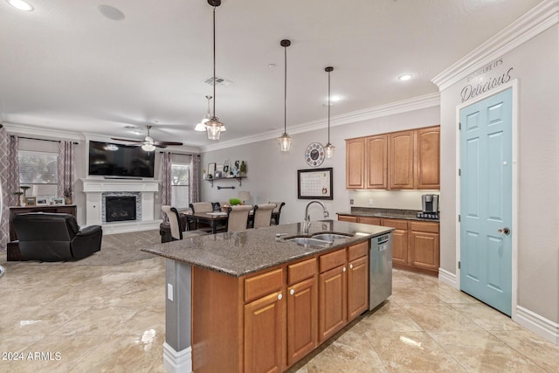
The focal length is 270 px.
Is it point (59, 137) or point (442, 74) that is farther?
point (59, 137)

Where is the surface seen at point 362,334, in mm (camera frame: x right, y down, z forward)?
(784, 1388, 2514)

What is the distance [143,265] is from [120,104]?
2937mm

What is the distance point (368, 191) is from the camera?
5289mm

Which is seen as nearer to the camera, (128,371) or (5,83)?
(128,371)

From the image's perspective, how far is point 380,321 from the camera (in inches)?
108

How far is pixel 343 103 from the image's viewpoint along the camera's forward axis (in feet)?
16.0

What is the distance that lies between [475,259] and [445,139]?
166cm

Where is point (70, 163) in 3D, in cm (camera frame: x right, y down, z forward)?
(-556, -60, 711)

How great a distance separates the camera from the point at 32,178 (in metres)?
6.68

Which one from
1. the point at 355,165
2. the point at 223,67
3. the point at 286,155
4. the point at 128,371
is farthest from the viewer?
the point at 286,155

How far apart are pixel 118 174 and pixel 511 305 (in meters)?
8.95

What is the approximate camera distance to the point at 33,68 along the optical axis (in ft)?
11.2

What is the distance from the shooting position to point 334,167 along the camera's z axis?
19.1ft

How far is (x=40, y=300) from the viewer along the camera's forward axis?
324 cm

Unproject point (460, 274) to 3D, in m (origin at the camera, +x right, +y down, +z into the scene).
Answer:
(2.37, 1.15, 3.50)

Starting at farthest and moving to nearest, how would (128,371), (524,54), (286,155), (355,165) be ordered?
(286,155)
(355,165)
(524,54)
(128,371)

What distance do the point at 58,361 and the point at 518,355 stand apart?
12.2ft

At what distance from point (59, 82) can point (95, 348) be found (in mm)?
3676

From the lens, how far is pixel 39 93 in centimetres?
430

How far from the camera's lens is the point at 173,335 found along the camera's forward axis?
1.99 m

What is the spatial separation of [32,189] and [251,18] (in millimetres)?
7456

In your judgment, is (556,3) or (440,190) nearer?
(556,3)
